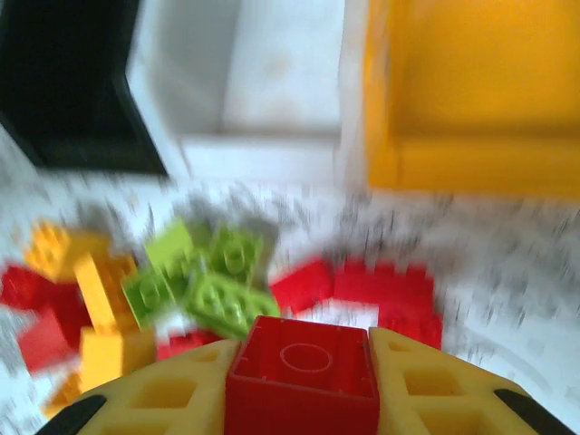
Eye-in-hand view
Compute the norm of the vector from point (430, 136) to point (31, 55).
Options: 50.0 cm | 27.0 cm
27.0 cm
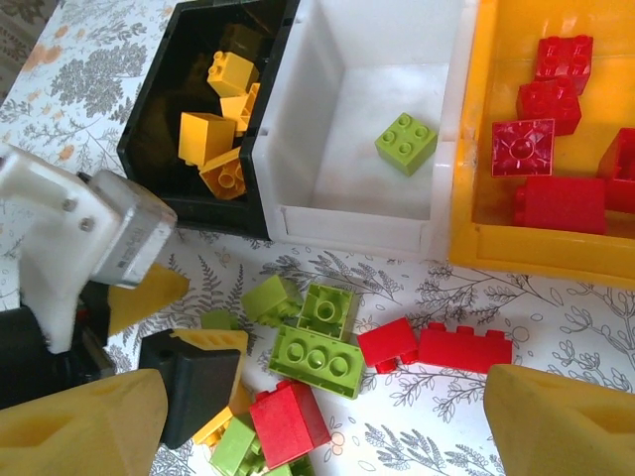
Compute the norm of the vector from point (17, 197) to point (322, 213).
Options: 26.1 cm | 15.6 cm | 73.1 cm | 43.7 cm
15.6 cm
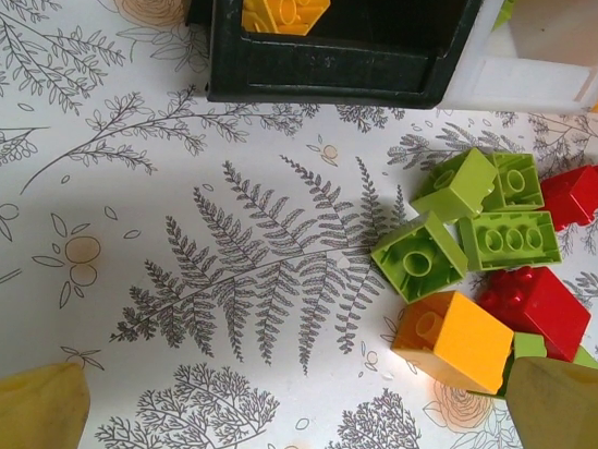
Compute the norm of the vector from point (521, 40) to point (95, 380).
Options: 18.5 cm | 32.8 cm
32.8 cm
